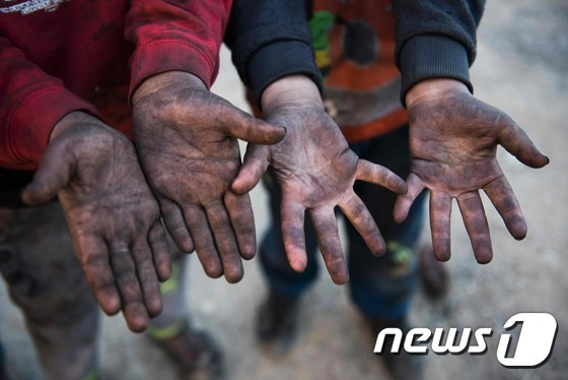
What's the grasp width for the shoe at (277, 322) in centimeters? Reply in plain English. Edge to edge, the shoe at (277, 322) spans 7 cm.
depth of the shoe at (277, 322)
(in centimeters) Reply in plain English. Relative to the camera, the shoe at (277, 322) sits at a depth of 134 cm.
